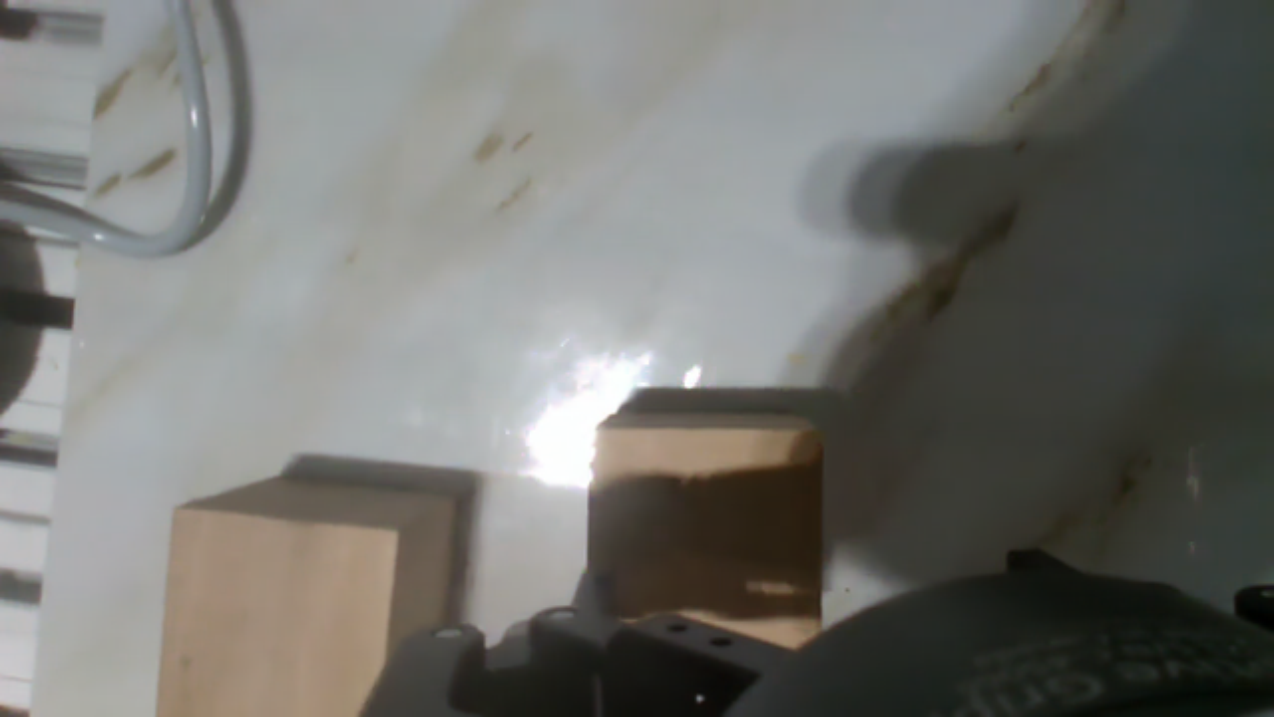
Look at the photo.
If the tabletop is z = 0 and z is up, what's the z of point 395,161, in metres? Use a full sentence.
Relative to the tabletop, the height of point 395,161 is 0.000 metres.
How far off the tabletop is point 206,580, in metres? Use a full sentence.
Measured up from the tabletop, point 206,580 is at 0.059 metres.
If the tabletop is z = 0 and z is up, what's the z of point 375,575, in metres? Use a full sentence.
Relative to the tabletop, the height of point 375,575 is 0.058 metres.
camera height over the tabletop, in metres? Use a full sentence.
The lens's height over the tabletop is 0.278 metres.
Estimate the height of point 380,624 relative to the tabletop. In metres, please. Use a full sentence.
Point 380,624 is 0.058 metres above the tabletop.
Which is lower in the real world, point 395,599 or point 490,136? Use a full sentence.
Of point 395,599 and point 490,136, point 490,136 is lower.
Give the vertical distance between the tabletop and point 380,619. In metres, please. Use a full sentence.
Point 380,619 is 0.058 metres above the tabletop.
